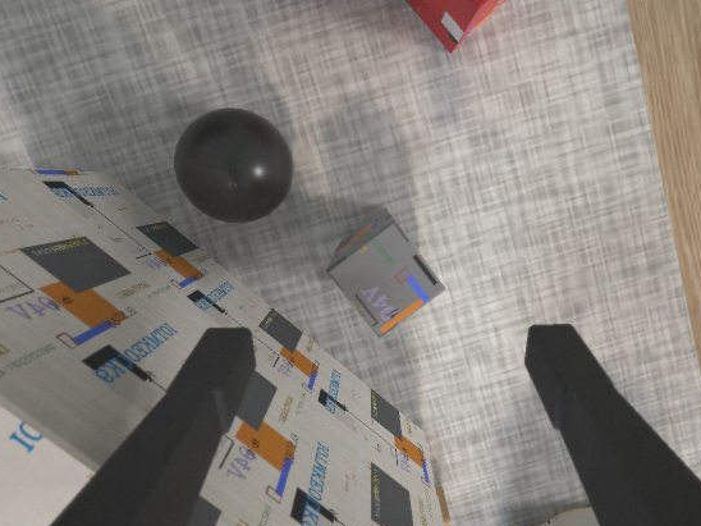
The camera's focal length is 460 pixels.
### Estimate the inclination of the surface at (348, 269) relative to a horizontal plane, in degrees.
0

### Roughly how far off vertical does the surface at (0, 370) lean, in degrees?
0

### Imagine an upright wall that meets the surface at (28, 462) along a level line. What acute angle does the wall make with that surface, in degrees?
90

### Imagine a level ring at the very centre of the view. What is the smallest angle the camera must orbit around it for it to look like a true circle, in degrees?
10

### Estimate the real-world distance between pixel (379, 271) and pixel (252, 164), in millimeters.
57

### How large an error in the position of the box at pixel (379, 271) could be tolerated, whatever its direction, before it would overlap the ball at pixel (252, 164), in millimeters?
26

